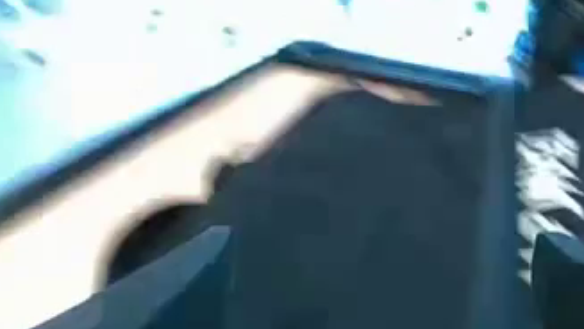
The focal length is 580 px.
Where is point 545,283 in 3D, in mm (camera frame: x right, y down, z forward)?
(44, 21, 97)

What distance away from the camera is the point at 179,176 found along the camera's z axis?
58.0cm

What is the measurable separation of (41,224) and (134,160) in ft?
0.426

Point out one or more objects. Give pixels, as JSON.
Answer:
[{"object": "backpack", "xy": [381, 245]}]

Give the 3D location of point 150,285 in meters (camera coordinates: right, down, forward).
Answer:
(-0.019, 0.017, 0.082)

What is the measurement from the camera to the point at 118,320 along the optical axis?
0.071 meters

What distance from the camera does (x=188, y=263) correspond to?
3.53 inches

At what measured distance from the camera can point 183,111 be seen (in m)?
0.698

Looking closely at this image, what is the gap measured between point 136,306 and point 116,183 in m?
0.513

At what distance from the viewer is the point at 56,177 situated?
0.541 metres

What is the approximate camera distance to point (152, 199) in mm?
541

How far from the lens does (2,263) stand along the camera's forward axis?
0.457 metres

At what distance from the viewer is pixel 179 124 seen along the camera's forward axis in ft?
2.255
